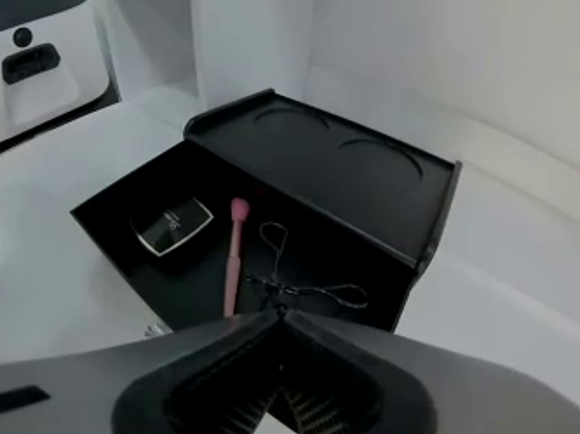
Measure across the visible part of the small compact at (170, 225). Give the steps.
Physical size ≈ 6.9 cm
Edge pixels: (139, 241), (208, 207)
Size in the image = √((208 - 139)² + (241 - 207)²) = 77 px
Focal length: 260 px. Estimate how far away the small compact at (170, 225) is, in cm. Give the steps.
Distance from the camera = focal length · physical size / size in the image = 260 · 6.9 / 77 = 23.3 cm
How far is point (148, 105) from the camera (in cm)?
45.1
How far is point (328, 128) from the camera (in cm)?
27.8
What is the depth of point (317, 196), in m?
0.20
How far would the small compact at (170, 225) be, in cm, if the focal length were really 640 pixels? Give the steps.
Distance from the camera = focal length · physical size / size in the image = 640 · 6.9 / 77 = 57.4 cm
